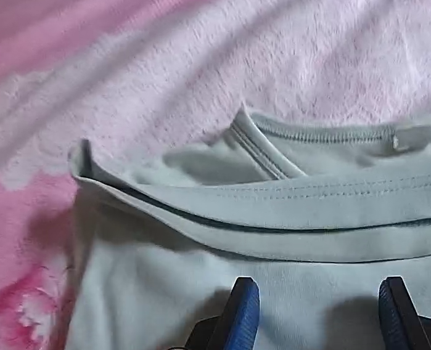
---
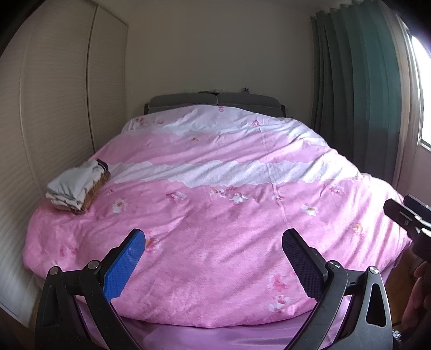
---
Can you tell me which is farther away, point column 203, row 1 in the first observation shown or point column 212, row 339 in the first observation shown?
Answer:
point column 203, row 1 in the first observation shown
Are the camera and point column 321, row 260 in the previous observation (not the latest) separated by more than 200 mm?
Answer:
No
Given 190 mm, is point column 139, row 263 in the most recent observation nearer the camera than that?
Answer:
No
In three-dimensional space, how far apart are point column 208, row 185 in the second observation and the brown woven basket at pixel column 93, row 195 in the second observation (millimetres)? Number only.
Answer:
440
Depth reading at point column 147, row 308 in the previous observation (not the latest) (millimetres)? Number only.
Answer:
127
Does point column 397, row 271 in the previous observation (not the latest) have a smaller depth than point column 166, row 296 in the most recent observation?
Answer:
Yes
